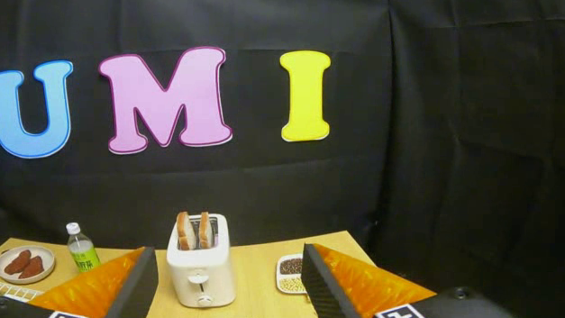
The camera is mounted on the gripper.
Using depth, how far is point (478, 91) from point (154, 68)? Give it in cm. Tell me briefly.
Around 91.6 cm.
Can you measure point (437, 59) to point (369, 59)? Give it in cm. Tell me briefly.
My estimate is 23.3 cm.
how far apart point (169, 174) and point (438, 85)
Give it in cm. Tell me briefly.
approx 86.5 cm
